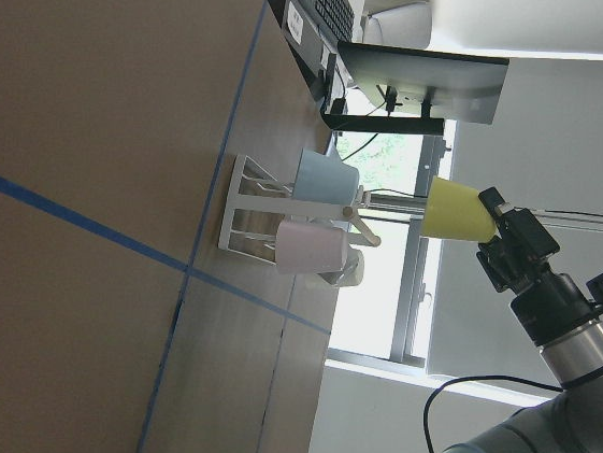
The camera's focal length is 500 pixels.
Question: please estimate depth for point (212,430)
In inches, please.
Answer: Depth: 28.5 inches.

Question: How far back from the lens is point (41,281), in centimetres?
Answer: Estimated at 39.6 centimetres.

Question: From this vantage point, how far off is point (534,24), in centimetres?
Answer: Estimated at 238.5 centimetres.

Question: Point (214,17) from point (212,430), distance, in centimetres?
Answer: My estimate is 55.4 centimetres.

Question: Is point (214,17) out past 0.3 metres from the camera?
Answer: yep

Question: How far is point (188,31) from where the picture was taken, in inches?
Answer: It's about 21.1 inches away.

